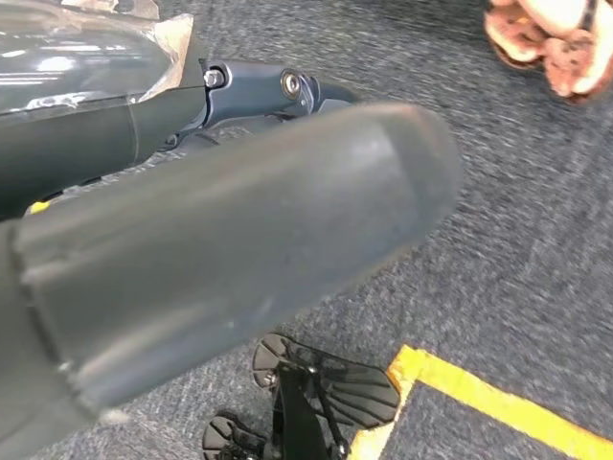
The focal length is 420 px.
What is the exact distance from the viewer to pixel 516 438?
0.31m

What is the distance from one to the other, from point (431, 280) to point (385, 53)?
172 millimetres

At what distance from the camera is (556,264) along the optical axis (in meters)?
0.30

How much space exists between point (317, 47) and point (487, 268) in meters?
0.21

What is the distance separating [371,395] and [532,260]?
15.2 cm

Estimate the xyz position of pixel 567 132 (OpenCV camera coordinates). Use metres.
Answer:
(0.175, -0.066, 0.294)

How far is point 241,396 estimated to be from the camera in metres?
0.35

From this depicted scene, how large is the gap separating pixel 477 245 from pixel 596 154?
0.311 feet

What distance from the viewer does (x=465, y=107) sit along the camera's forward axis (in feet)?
1.00

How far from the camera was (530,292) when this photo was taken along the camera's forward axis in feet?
1.00

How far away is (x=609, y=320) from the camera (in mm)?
294

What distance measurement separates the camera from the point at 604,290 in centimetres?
29.4

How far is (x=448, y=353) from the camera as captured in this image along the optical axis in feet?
1.05

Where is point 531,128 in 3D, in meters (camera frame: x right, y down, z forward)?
(0.154, -0.069, 0.298)

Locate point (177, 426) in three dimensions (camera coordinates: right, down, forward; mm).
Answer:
(-117, 180, 367)

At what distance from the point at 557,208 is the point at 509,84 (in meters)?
0.09

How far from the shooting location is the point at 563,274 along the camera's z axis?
30.0cm

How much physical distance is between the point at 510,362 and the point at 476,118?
0.18 metres
